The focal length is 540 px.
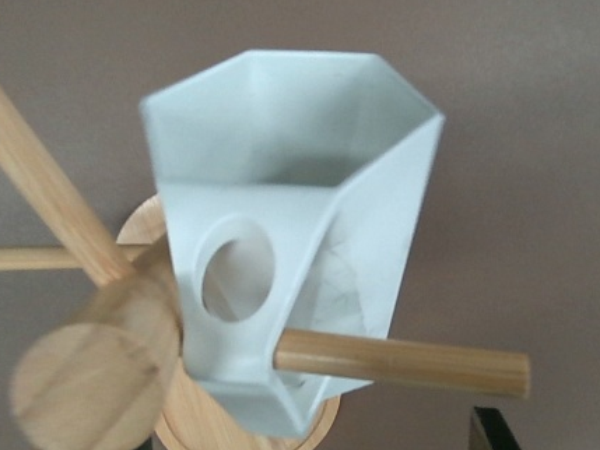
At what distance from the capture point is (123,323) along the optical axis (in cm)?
10.3

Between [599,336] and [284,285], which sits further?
[599,336]

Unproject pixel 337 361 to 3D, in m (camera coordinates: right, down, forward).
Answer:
(0.008, 0.029, 0.116)

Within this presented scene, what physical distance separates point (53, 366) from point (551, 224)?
0.401m

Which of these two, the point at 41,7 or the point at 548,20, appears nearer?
the point at 41,7

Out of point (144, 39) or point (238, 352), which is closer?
point (238, 352)

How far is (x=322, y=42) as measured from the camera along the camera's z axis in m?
0.382

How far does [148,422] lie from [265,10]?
0.330 metres

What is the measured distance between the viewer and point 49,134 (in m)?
0.367

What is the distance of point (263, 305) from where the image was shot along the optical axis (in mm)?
121

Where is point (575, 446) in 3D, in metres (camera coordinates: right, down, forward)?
(0.234, 0.189, 0.437)

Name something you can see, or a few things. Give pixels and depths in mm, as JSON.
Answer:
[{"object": "cup", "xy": [297, 160], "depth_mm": 187}, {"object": "peg", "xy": [399, 361], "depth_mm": 113}]

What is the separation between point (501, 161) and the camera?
405mm

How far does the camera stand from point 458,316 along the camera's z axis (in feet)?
1.357

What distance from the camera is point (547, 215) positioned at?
41.4 cm

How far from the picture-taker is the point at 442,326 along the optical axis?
41.3 centimetres

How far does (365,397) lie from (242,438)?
0.316 ft

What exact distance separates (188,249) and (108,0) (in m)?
0.298
